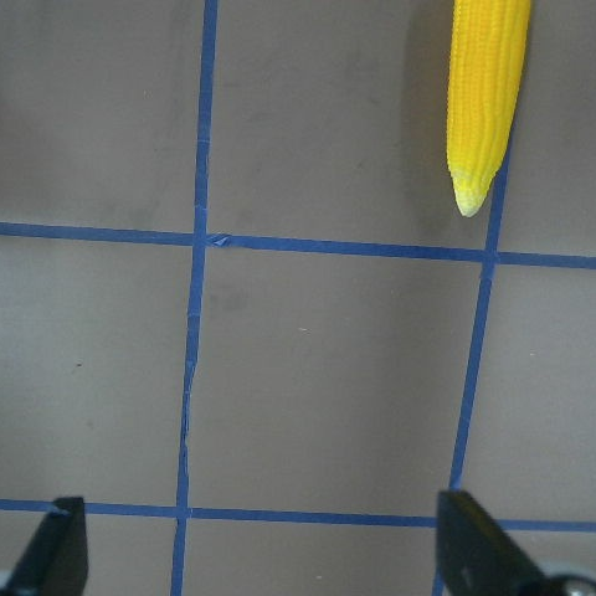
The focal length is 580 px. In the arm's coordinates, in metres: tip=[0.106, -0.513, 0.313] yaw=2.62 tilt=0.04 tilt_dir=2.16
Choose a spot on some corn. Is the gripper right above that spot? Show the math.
Corn: pixel (489, 27)
Where the gripper would land: (220, 324)
Offset right in the image: about 0.188 m
Offset up in the image: about 0.212 m
Image right, in the arm's axes = (cos(yaw), sin(yaw)) = (cos(2.62), sin(2.62)) = (-0.867, 0.498)
Image up, in the arm's axes = (-sin(yaw), cos(yaw)) = (-0.498, -0.867)
Move = offset right * image right + offset up * image up = 0.188 * (-0.867, 0.498) + 0.212 * (-0.498, -0.867) = (-0.269, -0.090) m
Target = tip + move = (0.106, -0.513) + (-0.269, -0.090) = (-0.163, -0.603) m
Length of the move = sqrt((-0.269)^2 + (-0.090)^2) = 0.284 m
Lined up (within 0.02 m)? 0.284 >= 0.02, so no
